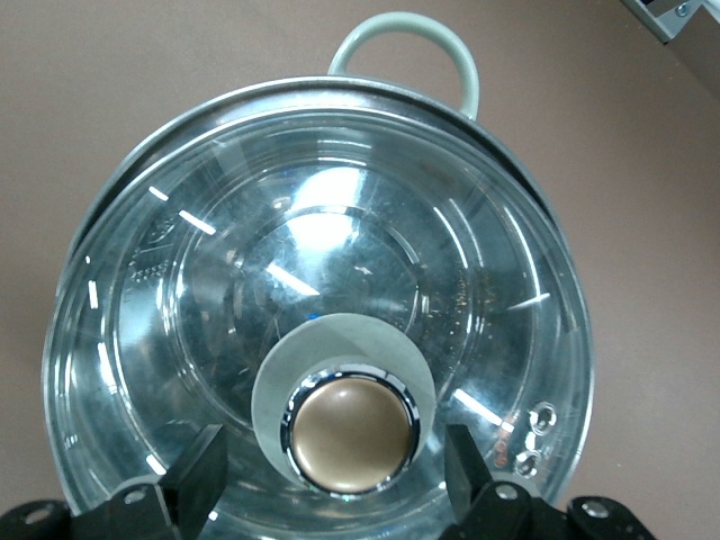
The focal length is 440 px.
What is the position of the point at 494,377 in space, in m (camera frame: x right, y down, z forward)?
(0.060, 0.047, 0.199)

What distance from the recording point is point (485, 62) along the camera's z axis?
1.064 ft

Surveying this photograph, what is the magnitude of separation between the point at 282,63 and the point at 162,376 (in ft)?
0.743

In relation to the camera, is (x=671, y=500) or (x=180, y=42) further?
(x=671, y=500)

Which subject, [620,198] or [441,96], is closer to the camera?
[441,96]

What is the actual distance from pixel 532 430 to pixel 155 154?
0.638 ft

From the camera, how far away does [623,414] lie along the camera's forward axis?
1.253 ft

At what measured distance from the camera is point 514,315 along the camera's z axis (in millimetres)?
194

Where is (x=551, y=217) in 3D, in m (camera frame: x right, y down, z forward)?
(0.078, -0.024, 0.179)

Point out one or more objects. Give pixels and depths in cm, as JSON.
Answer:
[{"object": "bronze-coloured knob", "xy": [350, 433], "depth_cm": 13.4}]

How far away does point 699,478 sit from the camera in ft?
1.319

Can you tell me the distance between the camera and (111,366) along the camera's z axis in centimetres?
18.3

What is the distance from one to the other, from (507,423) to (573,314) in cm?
5.7

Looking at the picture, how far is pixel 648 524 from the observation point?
15.80 inches

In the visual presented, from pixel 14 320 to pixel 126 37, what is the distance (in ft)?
0.692

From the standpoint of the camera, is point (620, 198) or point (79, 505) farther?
point (620, 198)

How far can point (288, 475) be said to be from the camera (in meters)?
0.145

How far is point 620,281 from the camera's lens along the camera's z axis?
0.364 metres
